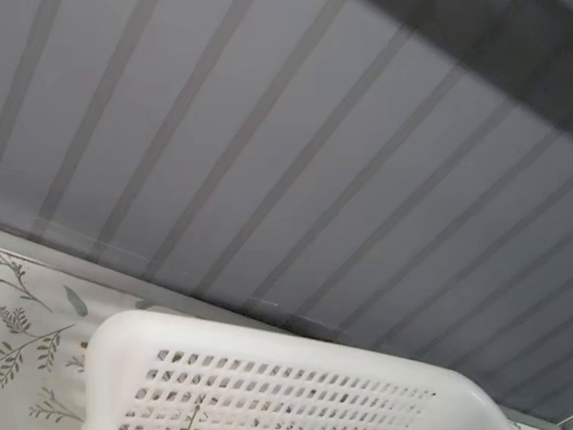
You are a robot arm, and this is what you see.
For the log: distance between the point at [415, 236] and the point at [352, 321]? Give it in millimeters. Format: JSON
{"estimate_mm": 117}

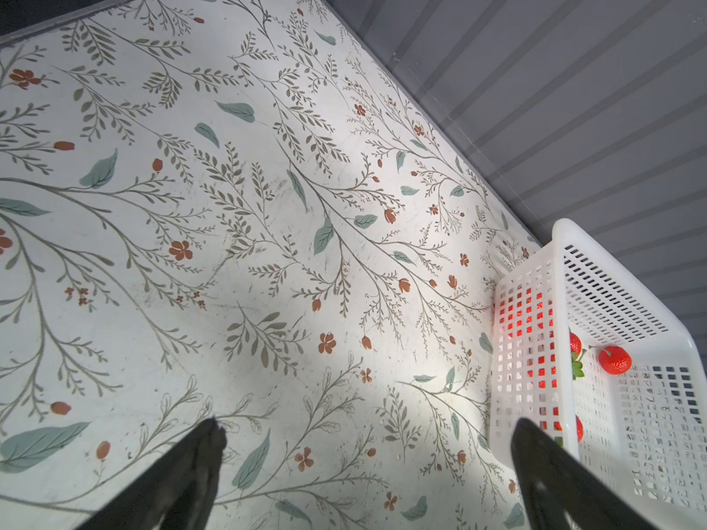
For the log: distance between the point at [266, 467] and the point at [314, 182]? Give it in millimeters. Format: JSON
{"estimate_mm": 222}

